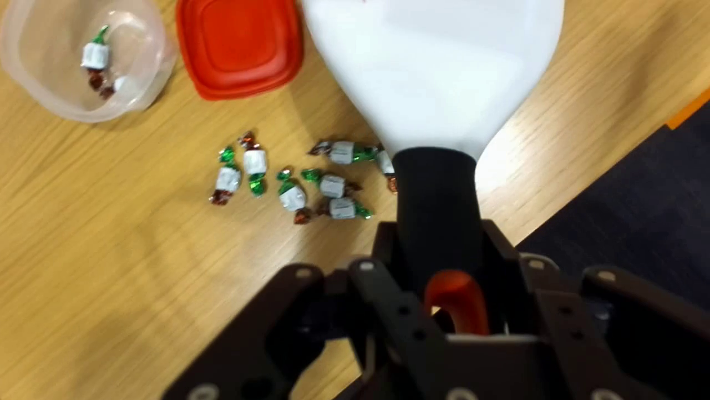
In camera coordinates, the surface at column 413, row 229 has a depth of 147 mm.
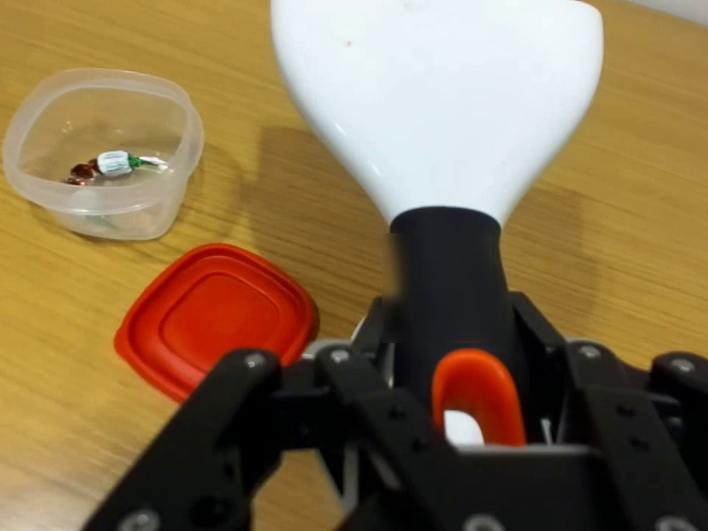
In camera coordinates, the surface at column 206, row 22 has a depth of 541 mm.
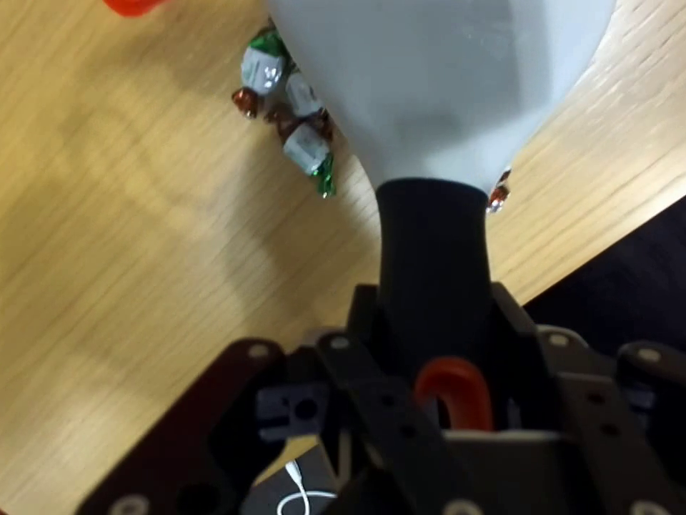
In camera coordinates, the surface at column 130, row 383 has a depth of 370 mm.
